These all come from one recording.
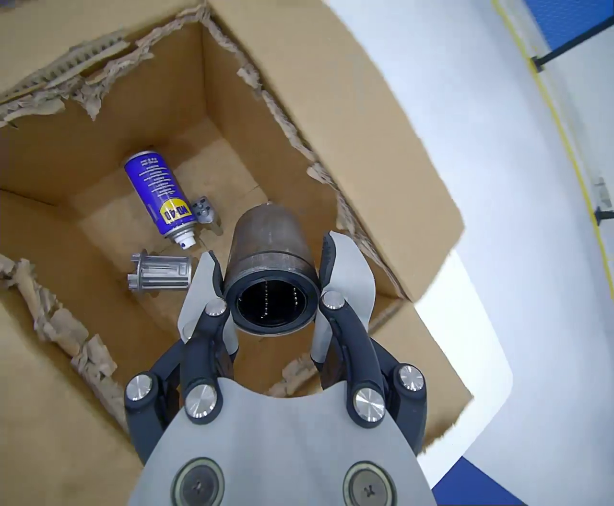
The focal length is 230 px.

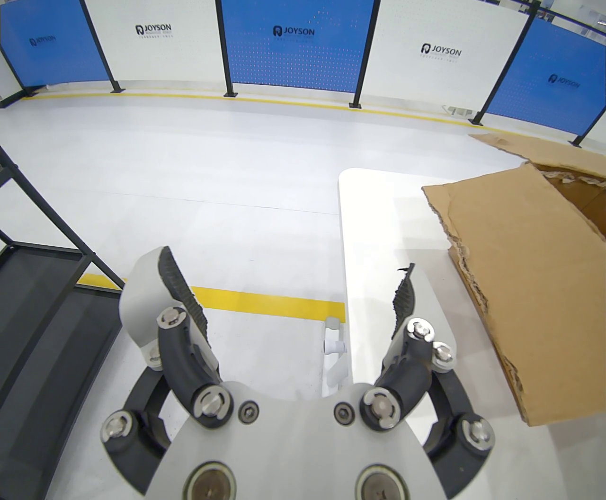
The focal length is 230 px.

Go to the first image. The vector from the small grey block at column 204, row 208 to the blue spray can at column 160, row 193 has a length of 5 cm.
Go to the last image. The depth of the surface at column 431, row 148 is 197 cm.
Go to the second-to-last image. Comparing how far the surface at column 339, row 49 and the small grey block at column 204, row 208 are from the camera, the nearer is the surface at column 339, row 49.
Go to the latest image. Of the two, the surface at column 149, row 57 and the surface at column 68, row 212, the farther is the surface at column 149, row 57.
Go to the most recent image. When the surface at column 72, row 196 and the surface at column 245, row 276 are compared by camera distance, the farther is the surface at column 72, row 196.
